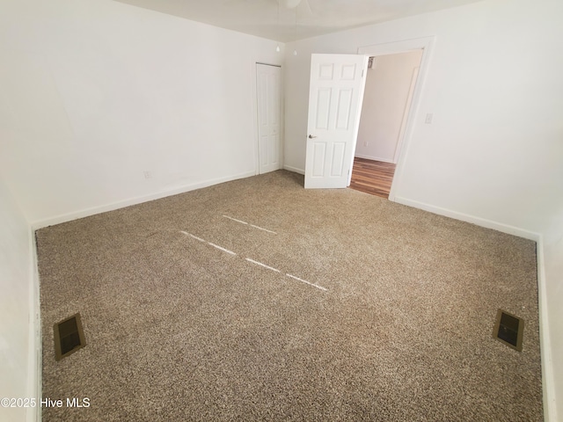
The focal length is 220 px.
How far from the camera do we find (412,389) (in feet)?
3.78

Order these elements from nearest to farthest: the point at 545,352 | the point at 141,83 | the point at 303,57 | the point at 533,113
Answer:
the point at 545,352
the point at 533,113
the point at 141,83
the point at 303,57

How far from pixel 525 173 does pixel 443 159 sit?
752mm

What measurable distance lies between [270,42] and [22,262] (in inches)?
168

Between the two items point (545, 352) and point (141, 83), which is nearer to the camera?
point (545, 352)

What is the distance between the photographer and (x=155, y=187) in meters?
3.26

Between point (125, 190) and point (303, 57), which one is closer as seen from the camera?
point (125, 190)

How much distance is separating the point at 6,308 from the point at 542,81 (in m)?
4.40

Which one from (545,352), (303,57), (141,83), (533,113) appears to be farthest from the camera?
(303,57)

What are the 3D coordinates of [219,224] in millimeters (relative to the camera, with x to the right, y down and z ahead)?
(-752, 165, 2666)

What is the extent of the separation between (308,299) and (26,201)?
10.2ft

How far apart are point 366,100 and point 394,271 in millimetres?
4868

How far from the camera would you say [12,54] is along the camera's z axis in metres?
2.02

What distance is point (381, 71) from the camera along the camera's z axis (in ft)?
16.6

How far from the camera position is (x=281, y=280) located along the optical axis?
186cm

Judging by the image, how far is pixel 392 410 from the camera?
1073 mm

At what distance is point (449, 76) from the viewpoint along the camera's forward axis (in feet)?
8.37

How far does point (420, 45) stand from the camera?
8.69 feet

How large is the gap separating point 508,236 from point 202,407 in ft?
11.0

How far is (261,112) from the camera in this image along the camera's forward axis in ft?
13.4

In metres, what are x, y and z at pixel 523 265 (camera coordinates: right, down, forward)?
(2.25, 0.50, 2.04)

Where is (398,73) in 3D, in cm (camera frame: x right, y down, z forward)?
(257, -304, 486)

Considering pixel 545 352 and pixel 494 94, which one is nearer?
pixel 545 352
